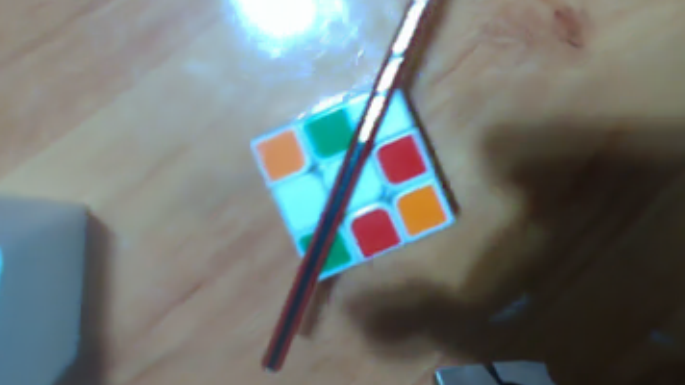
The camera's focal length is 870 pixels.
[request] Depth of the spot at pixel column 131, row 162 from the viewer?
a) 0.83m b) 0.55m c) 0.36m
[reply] c
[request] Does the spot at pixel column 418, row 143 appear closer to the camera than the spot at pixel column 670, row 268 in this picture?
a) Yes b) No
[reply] a
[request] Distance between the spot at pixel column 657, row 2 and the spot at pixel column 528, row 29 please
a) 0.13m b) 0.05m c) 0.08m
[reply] b
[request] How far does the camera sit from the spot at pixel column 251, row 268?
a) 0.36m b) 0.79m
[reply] a
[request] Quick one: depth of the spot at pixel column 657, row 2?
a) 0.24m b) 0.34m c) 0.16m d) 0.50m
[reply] b
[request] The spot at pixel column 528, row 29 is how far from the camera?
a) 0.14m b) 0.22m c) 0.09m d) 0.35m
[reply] d
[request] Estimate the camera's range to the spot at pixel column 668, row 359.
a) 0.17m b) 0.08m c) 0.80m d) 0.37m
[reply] d
